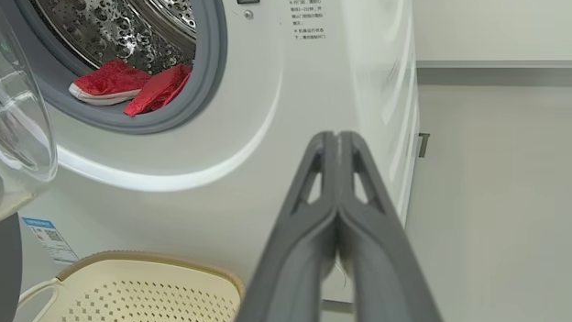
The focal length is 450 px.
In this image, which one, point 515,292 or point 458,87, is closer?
point 515,292

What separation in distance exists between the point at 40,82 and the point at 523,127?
0.768 m

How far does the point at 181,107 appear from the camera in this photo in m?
0.475

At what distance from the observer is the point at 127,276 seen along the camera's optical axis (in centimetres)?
60.4

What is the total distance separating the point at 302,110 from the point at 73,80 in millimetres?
301

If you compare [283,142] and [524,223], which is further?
[524,223]

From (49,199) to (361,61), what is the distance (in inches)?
19.13

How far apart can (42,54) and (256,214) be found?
30.7 centimetres

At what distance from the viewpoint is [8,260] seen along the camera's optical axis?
1.393 feet

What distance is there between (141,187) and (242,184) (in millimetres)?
135

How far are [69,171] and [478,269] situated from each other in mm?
542

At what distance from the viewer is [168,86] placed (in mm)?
521

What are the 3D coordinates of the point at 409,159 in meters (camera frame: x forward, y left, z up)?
(0.717, -0.196, 0.003)

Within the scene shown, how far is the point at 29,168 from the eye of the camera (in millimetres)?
342

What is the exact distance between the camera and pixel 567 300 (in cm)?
54.7

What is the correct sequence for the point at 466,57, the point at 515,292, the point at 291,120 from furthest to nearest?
1. the point at 466,57
2. the point at 515,292
3. the point at 291,120

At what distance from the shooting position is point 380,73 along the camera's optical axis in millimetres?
470

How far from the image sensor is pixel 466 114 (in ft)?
2.855

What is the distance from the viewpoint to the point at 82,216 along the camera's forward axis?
2.130 ft

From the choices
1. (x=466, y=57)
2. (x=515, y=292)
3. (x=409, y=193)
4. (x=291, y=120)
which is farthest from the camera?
(x=466, y=57)

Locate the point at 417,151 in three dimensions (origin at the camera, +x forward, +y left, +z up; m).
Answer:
(0.812, -0.237, 0.016)

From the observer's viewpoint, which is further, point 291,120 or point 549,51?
point 549,51

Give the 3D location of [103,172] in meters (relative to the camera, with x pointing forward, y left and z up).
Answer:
(0.576, 0.222, -0.012)
